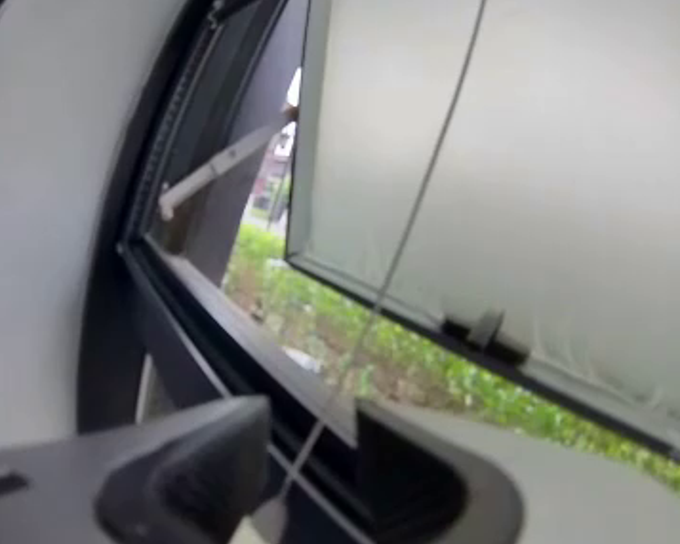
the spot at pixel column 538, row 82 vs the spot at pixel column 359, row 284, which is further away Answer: The spot at pixel column 359, row 284
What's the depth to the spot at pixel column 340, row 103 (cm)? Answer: 46.5cm
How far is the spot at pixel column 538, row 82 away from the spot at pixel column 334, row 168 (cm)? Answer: 34.5cm
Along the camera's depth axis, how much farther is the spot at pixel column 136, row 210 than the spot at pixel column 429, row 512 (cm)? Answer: 26.7cm
